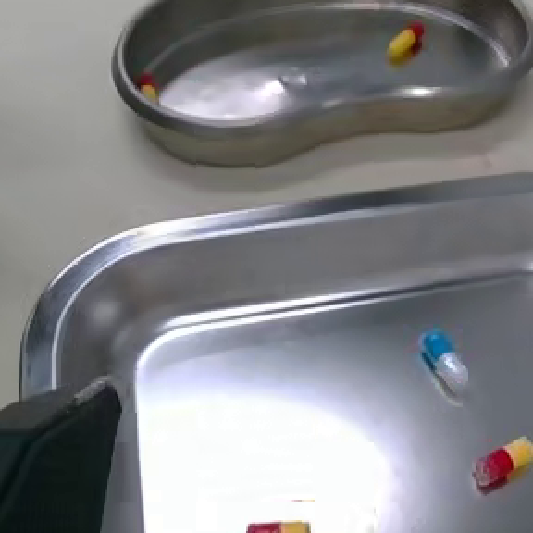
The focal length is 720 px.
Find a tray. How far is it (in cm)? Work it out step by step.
Pixel: (267, 61)
Opposite edges: (120, 91), (529, 14)
Apparent size = sqrt((529 - 120)^2 + (91 - 14)^2) = 416 px
Physical size: about 18.9 cm
Distance from the camera = focal length * physical size / apparent size = 720 * 18.9 / 416 = 32.7 cm
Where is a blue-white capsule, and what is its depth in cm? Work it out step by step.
Pixel: (439, 354)
Opposite edges: (427, 334), (461, 391)
Apparent size = sqrt((461 - 427)^2 + (391 - 334)^2) = 66 px
Physical size: about 2.3 cm
Distance from the camera = focal length * physical size / apparent size = 720 * 2.3 / 66 = 25.1 cm
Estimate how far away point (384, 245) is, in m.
0.254
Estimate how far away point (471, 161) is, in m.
0.304
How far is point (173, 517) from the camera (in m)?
0.209
